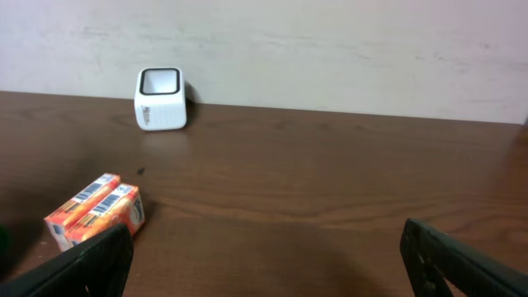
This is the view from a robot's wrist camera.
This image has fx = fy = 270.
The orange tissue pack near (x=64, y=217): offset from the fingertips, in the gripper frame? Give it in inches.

left by 7.2 inches, down by 3.5 inches, forward by 4.8 inches

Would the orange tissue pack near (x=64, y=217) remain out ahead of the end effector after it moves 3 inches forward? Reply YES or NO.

YES

